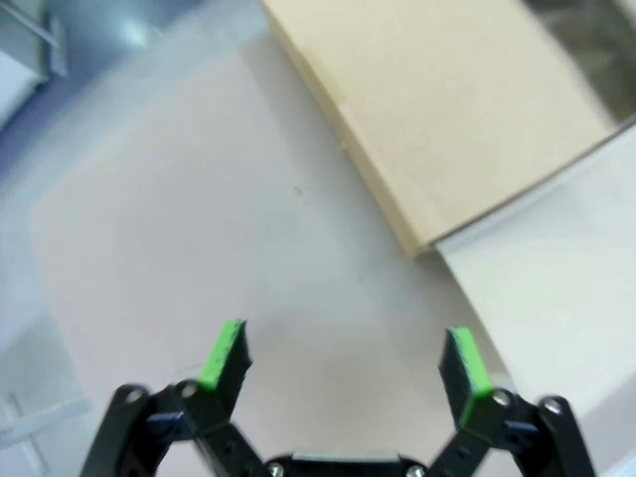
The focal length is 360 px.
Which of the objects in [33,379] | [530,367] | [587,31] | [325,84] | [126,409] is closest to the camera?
[126,409]

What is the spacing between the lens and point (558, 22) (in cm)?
27.4

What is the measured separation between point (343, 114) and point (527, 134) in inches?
4.24

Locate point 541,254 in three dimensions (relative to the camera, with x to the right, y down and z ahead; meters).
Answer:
(0.122, 0.006, 0.172)

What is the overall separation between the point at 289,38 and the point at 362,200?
143 mm

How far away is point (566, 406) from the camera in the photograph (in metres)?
0.081

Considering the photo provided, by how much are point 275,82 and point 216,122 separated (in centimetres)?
6.8

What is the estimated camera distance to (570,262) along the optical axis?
16.9 centimetres

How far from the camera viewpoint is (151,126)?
335 millimetres

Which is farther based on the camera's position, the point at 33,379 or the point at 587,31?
the point at 33,379

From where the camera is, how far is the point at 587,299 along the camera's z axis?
16.4 centimetres

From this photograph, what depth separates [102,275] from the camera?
1.077 ft

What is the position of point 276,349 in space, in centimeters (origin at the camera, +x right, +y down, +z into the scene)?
(-3.6, 9.0, 29.7)

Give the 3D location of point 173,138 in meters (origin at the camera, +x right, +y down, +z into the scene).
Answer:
(-0.144, -0.105, 0.329)

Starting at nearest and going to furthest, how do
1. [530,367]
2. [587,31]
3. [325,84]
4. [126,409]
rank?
[126,409] < [530,367] < [325,84] < [587,31]

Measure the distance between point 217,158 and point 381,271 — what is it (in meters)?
0.180

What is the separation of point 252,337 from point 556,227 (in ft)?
0.809

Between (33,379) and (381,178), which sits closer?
(381,178)

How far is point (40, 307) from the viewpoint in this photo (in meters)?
0.340

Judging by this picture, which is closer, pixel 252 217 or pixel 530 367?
pixel 530 367

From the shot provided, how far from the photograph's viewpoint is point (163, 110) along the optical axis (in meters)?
0.334

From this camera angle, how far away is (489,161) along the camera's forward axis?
6.92 inches

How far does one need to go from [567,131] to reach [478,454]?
194 millimetres
